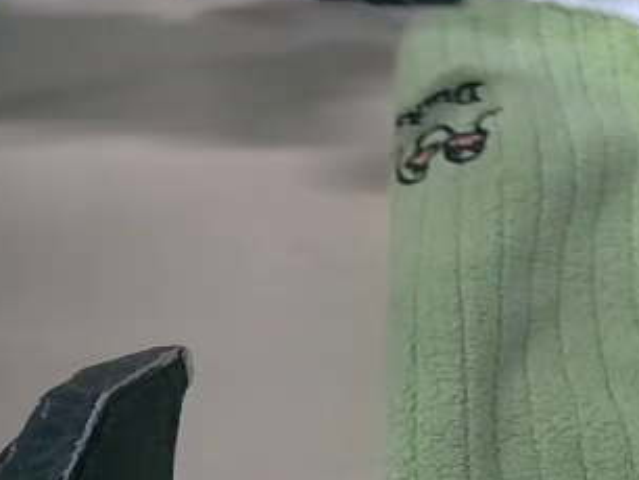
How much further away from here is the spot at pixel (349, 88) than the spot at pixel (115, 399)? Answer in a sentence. Depth difference is 21.6 cm.
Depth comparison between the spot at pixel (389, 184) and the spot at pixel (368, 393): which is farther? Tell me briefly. The spot at pixel (389, 184).
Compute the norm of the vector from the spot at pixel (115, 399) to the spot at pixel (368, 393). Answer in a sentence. I get 14.5 cm.
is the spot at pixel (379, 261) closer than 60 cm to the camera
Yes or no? yes
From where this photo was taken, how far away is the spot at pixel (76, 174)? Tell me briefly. Looks like 27.2 cm.
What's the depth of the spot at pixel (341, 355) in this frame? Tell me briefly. Roughly 22.4 cm from the viewpoint.
